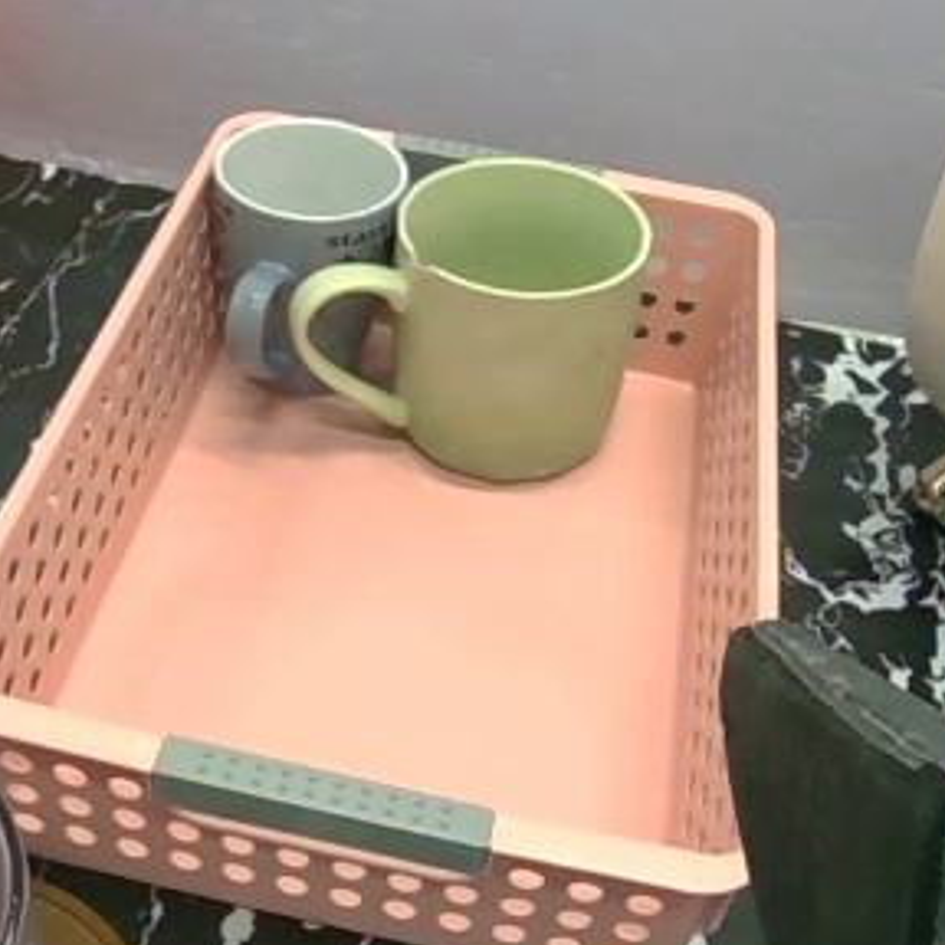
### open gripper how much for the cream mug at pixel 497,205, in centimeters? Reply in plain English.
I'd say 10.8 cm.

